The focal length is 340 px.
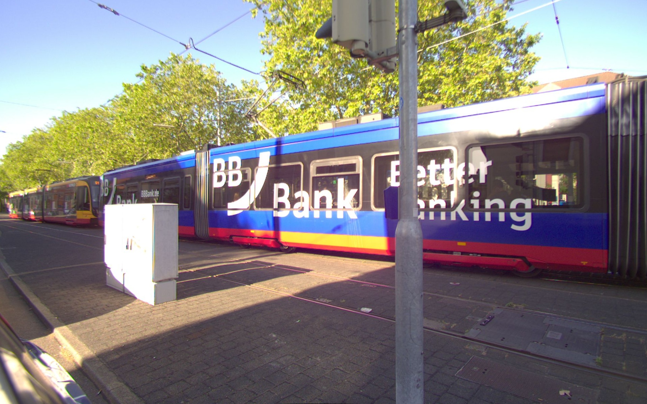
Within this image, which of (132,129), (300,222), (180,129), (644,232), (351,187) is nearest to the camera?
(644,232)

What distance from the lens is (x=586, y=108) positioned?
542cm

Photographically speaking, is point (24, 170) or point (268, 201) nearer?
point (268, 201)

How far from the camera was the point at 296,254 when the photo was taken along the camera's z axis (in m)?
9.59

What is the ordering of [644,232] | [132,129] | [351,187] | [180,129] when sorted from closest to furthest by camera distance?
[644,232] → [351,187] → [132,129] → [180,129]

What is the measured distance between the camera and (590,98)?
5.41m

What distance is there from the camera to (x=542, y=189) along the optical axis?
5788 millimetres

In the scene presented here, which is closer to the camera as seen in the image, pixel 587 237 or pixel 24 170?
pixel 587 237

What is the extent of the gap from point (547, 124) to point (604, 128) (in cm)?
76

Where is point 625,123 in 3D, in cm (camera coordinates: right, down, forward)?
(473, -116, 518)

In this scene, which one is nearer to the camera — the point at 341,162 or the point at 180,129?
the point at 341,162

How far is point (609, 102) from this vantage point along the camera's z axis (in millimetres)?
5266

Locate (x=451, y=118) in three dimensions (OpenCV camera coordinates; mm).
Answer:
(2655, -1601, 6693)

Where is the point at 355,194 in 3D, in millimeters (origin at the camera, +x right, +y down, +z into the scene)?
(861, -146, 7929)

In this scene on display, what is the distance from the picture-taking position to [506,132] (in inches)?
238

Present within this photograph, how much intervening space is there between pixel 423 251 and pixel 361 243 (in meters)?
1.45

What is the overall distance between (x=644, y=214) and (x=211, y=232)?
10.6 m

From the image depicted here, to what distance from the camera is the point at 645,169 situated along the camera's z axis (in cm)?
500

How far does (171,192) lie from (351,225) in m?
8.57

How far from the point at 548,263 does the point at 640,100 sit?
2750 millimetres

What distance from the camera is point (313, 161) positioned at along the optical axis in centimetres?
870

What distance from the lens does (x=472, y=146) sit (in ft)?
20.9

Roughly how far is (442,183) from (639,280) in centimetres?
373
